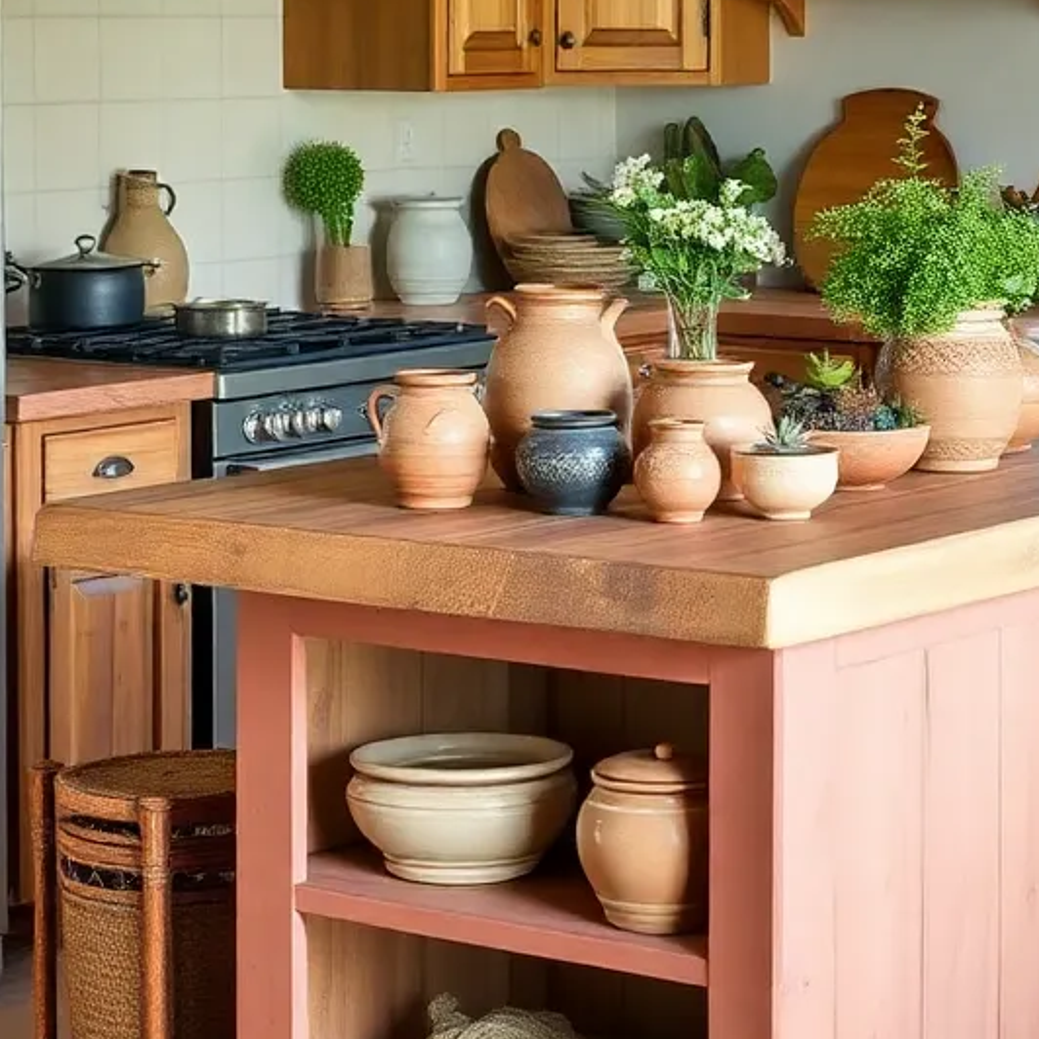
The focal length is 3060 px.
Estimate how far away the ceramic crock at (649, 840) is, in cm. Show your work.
Edge pixels: (660, 743), (660, 936)
Physical span ≈ 22.1 cm
Span in the image = 936 - 743 = 193 px
Depth = focal length · physical span / span in the image = 3060 · 22.1 / 193 = 350.4 cm
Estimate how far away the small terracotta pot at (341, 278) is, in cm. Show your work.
Edge pixels: (345, 244), (345, 313)
Physical span ≈ 15.3 cm
Span in the image = 313 - 244 = 69 px
Depth = focal length · physical span / span in the image = 3060 · 15.3 / 69 = 678.5 cm
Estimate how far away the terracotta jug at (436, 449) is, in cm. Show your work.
Edge pixels: (428, 370), (428, 511)
Physical span ≈ 17.1 cm
Span in the image = 511 - 370 = 141 px
Depth = focal length · physical span / span in the image = 3060 · 17.1 / 141 = 371.1 cm
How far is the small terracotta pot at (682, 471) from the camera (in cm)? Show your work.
Edge pixels: (675, 418), (675, 524)
Physical span ≈ 12.6 cm
Span in the image = 524 - 418 = 106 px
Depth = focal length · physical span / span in the image = 3060 · 12.6 / 106 = 363.7 cm
